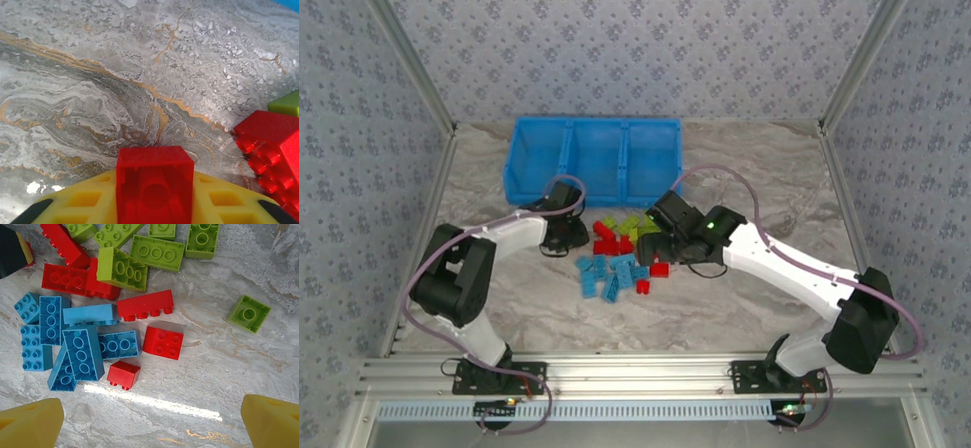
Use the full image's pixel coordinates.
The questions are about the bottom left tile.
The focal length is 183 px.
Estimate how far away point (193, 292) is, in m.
0.224
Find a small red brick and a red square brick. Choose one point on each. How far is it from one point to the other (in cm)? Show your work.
Small red brick: pixel (123, 374), depth ~ 21.3 cm
Red square brick: pixel (163, 342), depth ~ 21.6 cm
Difference in the image plane ~ 6.0 cm
Depth difference = 21.6 - 21.3 = 0.3 cm
Total distance = sqrt(difference in the image plane**2 + depth difference**2) = sqrt(6.0**2 + 0.3**2) = 6.0 cm
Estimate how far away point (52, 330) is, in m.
0.240
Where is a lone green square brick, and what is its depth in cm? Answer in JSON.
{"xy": [249, 313], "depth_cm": 20.0}
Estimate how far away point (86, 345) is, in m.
0.208
